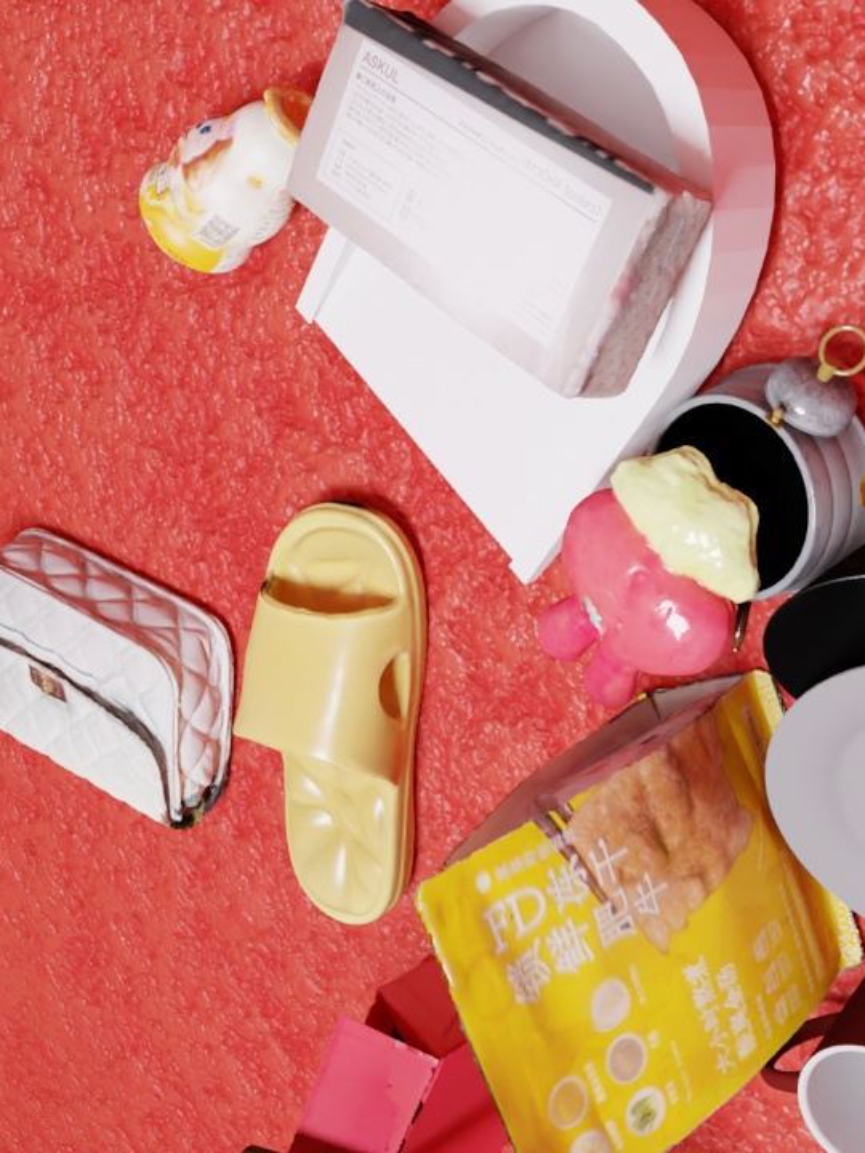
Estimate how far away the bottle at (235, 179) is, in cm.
72.5
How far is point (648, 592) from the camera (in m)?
0.613
